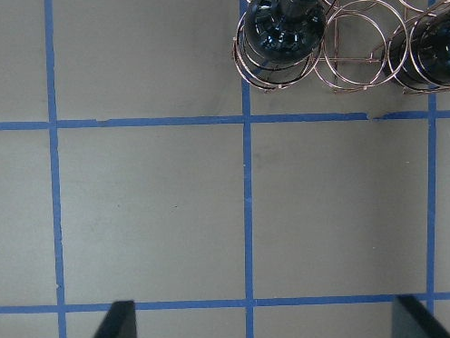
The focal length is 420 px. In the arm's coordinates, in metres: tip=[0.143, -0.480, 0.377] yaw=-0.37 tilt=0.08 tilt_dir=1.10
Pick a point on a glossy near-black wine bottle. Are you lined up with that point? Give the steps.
Glossy near-black wine bottle: at (285, 14)
Spot straight below the gripper: (238, 194)
Offset right in the picture ≈ 0.034 m
Offset up in the picture ≈ 0.164 m
Picture right, in the arm's axes = (cos(yaw), sin(yaw)) = (cos(-0.37), sin(-0.37)) = (0.932, -0.362)
Picture up, in the arm's axes = (-sin(yaw), cos(yaw)) = (0.362, 0.932)
Move = offset right × picture right + offset up × picture up = 0.034 × (0.932, -0.362) + 0.164 × (0.362, 0.932) = (0.091, 0.141) m
New position = tip + move = (0.143, -0.480) + (0.091, 0.141) = (0.234, -0.339) m
Distance to move = √(0.091² + 0.141²) = 0.168 m
Lined up (within 0.02 m)? 0.168 ≥ 0.02, so no
